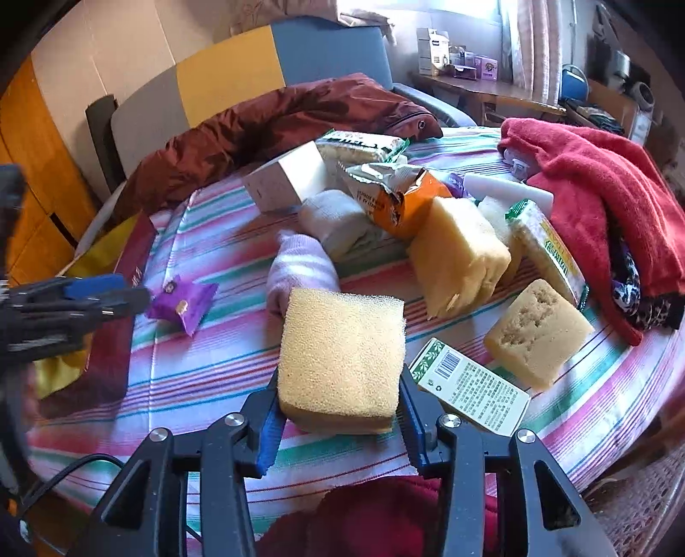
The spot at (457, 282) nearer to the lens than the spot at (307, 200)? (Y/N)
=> Y
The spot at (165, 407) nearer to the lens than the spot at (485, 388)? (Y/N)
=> N
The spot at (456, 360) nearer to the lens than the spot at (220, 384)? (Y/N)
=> Y
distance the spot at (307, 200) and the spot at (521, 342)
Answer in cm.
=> 21.1
